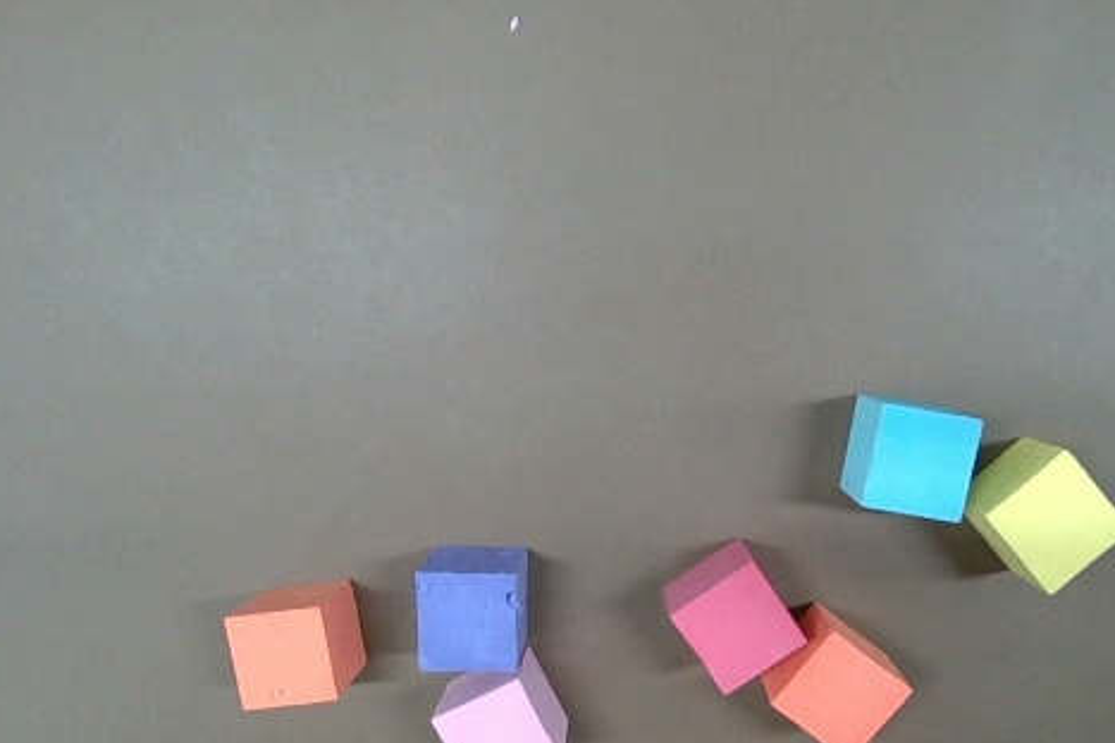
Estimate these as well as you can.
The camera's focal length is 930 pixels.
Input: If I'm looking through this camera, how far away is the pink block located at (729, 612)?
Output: Maybe 54.3 centimeters.
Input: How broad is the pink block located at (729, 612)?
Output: 5.8 centimeters or so.
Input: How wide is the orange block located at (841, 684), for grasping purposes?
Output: 6.9 centimeters, roughly.
